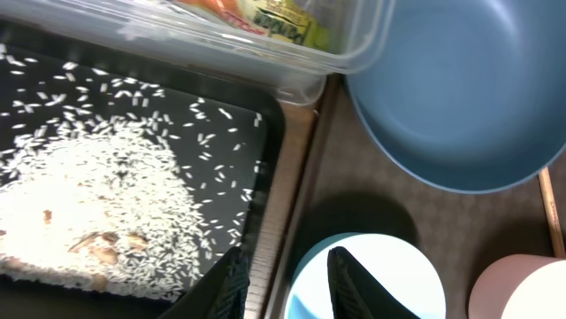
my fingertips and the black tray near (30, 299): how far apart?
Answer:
Approx. 23.1 centimeters
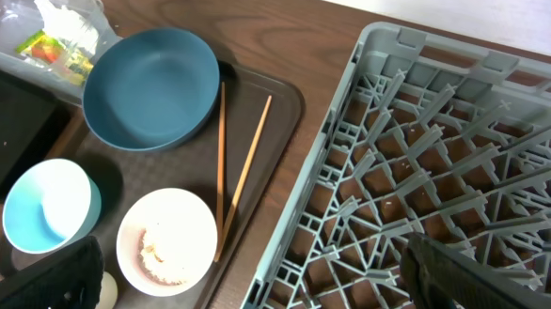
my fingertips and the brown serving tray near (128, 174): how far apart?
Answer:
Approx. 38.3 centimeters
